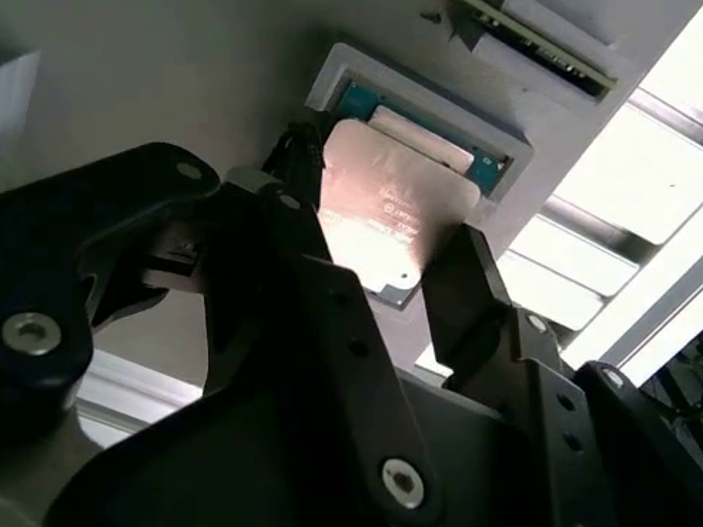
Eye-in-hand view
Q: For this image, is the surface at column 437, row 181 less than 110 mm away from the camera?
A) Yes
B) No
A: B)
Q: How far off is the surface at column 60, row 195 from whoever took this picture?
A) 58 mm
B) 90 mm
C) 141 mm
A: B)
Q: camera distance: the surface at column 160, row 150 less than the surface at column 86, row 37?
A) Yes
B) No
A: A)
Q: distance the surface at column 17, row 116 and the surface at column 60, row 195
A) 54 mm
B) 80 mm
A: B)
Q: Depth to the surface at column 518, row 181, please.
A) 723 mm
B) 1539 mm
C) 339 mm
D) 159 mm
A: D)
